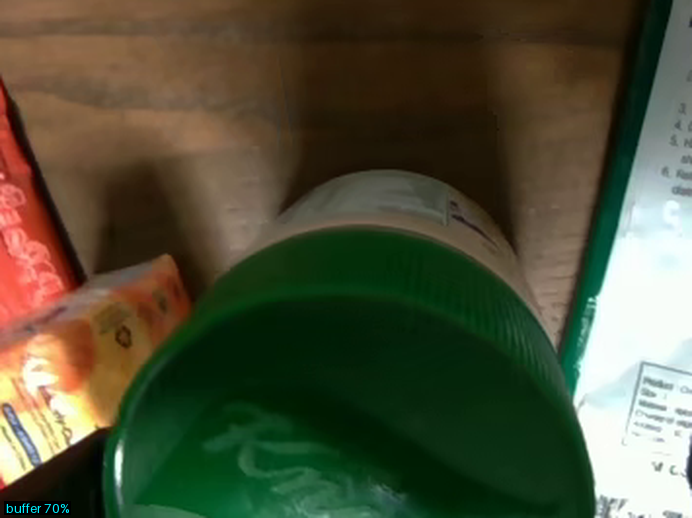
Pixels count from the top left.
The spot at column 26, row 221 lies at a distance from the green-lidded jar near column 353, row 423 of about 121 millimeters.
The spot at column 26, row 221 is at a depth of 163 millimeters.
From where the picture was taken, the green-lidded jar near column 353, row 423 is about 77 millimeters away.
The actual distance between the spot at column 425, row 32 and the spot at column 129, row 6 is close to 70 millimeters.
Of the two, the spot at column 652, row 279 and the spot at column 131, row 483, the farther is the spot at column 652, row 279.
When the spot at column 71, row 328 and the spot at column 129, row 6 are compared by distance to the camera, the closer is the spot at column 71, row 328.
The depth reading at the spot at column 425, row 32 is 144 millimeters.
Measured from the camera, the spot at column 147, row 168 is 162 millimeters away.
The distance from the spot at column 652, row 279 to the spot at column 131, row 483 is 118 millimeters.
